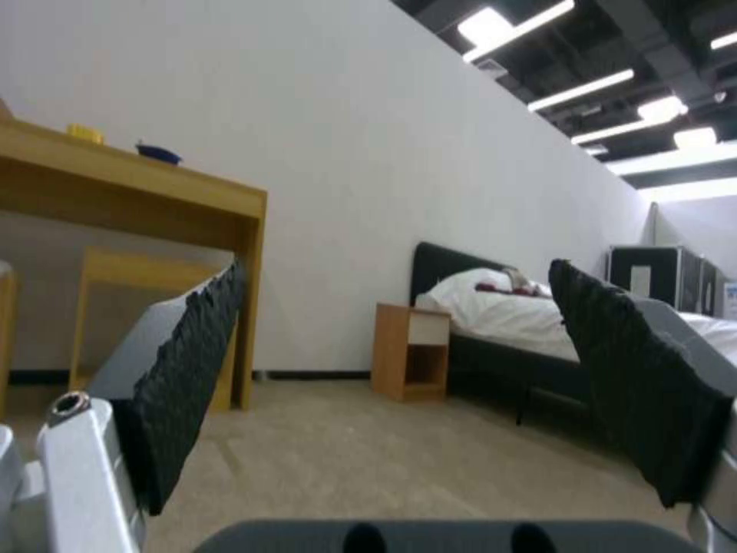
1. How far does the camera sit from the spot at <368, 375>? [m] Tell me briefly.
In this image, the depth of the spot at <368, 375> is roughly 2.550 m.
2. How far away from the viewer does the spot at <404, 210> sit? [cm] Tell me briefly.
The range from the camera to the spot at <404, 210> is 270.4 cm.
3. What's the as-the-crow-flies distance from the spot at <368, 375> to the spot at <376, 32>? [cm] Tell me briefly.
The spot at <368, 375> and the spot at <376, 32> are 173.8 cm apart.
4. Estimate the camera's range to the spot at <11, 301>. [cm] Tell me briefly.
Looking through the camera, the spot at <11, 301> is about 111.8 cm away.
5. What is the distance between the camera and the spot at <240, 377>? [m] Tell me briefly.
The spot at <240, 377> sits 1.667 m from the camera.
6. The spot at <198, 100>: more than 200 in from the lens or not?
No.
